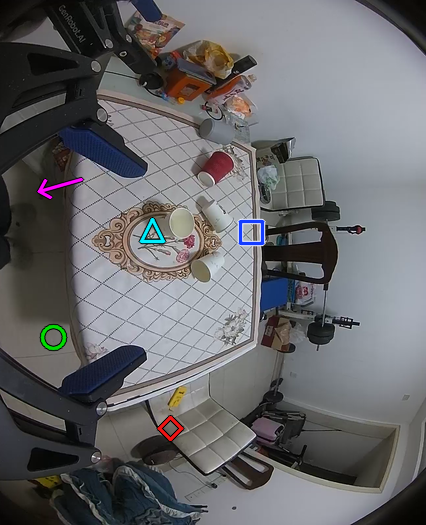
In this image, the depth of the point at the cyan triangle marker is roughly 0.514 m.
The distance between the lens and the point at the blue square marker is 0.790 m.
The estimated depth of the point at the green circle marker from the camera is 0.860 m.
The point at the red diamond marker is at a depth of 0.803 m.
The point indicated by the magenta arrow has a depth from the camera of 0.779 m.
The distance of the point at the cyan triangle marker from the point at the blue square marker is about 0.428 m.
